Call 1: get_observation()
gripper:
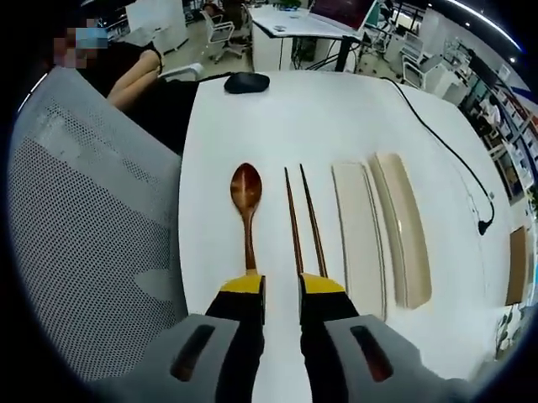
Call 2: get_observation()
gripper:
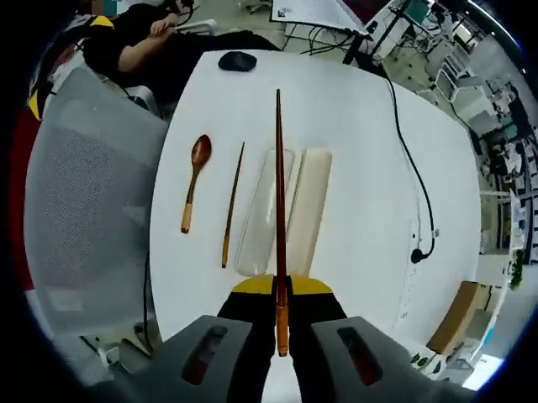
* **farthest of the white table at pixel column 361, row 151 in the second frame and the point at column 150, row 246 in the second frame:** the white table at pixel column 361, row 151 in the second frame
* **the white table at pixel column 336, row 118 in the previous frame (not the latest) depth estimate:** 297 mm
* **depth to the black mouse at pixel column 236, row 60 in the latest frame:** 328 mm
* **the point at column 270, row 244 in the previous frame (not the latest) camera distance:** 198 mm
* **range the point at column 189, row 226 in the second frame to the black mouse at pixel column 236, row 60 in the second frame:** 389 mm
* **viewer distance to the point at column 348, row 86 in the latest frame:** 374 mm
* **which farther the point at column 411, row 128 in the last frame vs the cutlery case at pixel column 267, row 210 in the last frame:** the point at column 411, row 128 in the last frame
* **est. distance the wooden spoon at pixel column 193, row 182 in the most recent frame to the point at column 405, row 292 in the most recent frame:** 538 mm
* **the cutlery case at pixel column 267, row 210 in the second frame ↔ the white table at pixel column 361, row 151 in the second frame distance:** 235 mm
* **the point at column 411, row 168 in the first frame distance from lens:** 255 mm
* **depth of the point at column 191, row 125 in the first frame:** 283 mm
